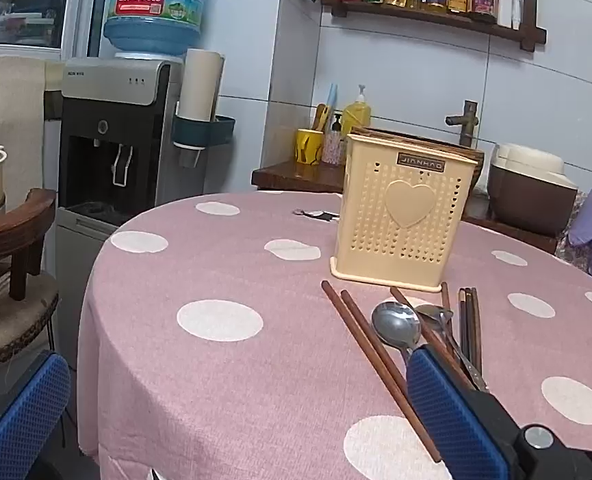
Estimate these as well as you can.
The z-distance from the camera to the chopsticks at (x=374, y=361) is 12.3 in.
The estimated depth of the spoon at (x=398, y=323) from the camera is 13.8 in.
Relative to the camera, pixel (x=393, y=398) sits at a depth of 10.9 in.
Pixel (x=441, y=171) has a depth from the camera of 16.7 in.
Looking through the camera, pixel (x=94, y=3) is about 38.4 in away.
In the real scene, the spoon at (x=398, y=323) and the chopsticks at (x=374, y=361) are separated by 2.0 in, point to point.
